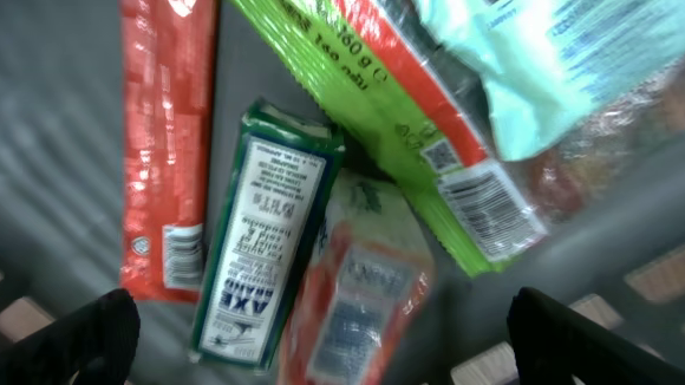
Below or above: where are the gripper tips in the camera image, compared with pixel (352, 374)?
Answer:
In the camera image, the gripper tips are above pixel (352, 374).
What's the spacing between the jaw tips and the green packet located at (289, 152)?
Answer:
4.4 centimeters in a straight line.
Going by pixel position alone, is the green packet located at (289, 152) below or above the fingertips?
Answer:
In the image, the green packet located at (289, 152) is above the fingertips.
